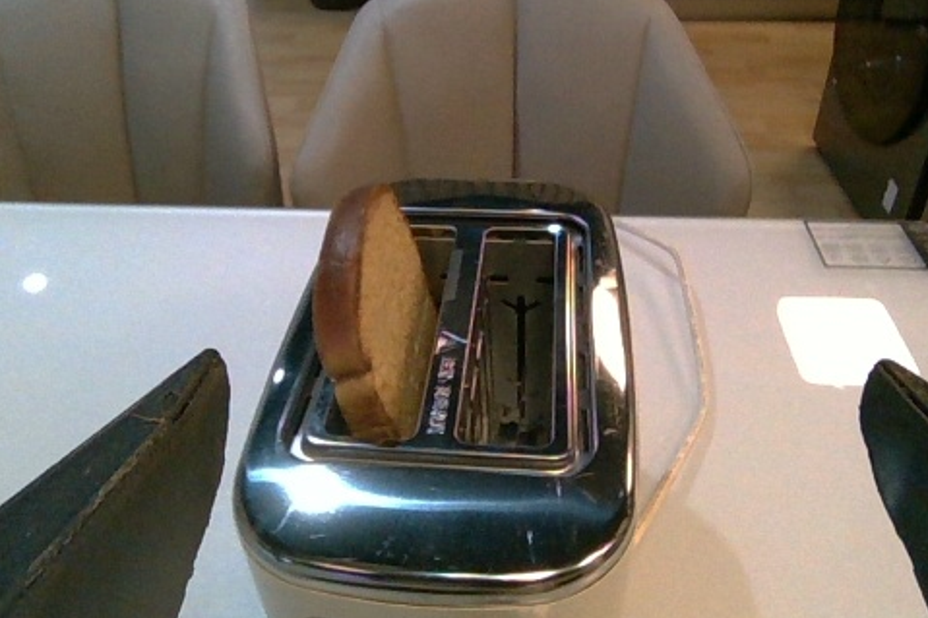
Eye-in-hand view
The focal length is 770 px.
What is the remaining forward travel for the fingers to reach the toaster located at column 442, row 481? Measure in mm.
Roughly 117 millimetres
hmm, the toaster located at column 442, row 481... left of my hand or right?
Left
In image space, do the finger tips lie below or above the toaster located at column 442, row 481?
Above
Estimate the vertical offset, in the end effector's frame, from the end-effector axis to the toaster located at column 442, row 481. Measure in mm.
Down by 156 millimetres
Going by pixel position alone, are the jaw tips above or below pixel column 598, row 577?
Above
